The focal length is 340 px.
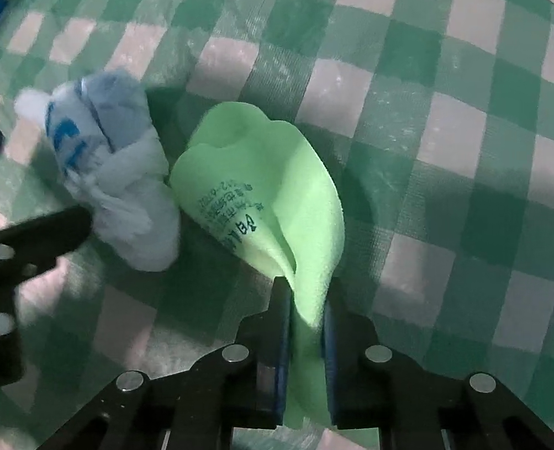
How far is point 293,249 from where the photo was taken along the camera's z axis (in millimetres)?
126

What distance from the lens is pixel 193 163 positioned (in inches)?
5.42

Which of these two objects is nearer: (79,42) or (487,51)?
(487,51)

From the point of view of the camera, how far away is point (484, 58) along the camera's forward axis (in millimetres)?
136

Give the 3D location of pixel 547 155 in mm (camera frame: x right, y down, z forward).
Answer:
(135, -33, 129)

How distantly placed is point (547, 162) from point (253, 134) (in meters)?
0.15

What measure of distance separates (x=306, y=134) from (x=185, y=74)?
74 mm

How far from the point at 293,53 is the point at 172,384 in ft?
0.49

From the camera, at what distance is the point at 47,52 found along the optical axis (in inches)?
6.97

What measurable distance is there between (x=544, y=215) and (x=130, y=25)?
0.26 meters

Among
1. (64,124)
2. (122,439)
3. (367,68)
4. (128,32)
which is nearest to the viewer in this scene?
(122,439)

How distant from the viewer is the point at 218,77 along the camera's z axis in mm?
160

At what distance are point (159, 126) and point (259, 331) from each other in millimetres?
120

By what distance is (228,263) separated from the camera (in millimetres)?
150

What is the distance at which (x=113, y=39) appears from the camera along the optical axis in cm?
17.1

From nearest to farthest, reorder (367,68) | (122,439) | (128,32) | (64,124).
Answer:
1. (122,439)
2. (64,124)
3. (367,68)
4. (128,32)

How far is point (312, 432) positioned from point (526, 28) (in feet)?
0.77

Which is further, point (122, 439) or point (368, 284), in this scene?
point (368, 284)

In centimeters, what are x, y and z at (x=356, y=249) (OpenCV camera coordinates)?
(3.4, 1.1, 14.3)

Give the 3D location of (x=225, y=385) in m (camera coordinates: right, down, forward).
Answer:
(-0.012, 0.036, 0.071)

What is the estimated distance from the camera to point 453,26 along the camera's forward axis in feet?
0.45

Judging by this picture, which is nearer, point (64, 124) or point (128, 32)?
point (64, 124)

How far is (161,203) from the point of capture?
135mm
